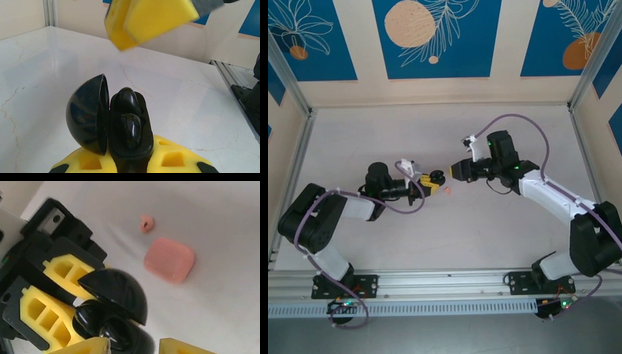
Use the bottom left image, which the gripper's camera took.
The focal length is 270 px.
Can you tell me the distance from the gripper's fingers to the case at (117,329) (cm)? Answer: 4
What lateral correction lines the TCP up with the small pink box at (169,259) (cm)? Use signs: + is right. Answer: 4
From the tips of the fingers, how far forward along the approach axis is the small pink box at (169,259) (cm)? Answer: 20
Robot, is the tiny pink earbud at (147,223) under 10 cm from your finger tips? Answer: No
